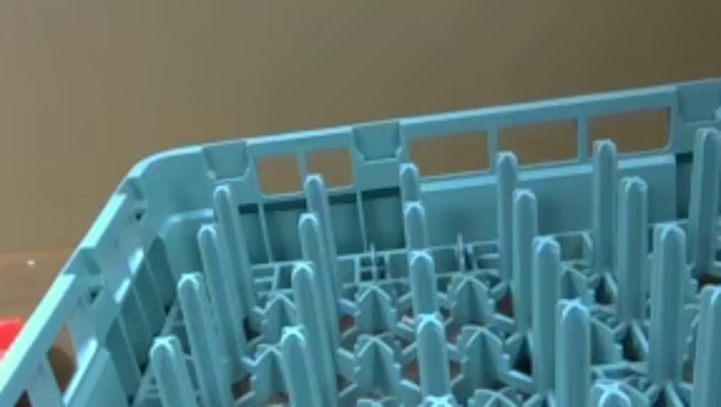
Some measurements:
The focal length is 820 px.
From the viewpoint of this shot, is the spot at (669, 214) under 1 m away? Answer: yes
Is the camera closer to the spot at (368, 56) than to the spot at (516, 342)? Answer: no
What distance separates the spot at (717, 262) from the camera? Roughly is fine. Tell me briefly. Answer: 0.48 m from the camera.
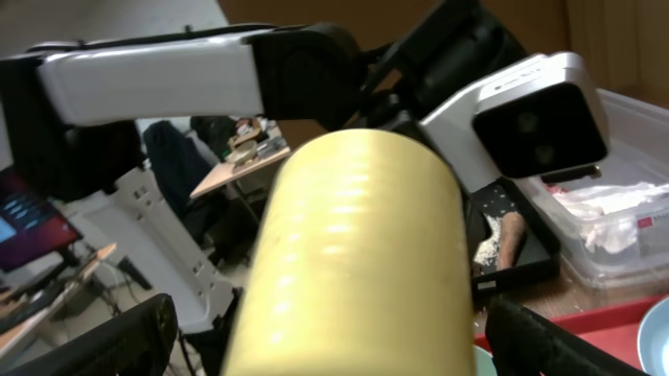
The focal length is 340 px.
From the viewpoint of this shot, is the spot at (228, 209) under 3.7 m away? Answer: yes
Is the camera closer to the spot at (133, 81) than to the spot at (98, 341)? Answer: no
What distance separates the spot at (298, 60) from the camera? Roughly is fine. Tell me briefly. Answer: 0.22 m from the camera.
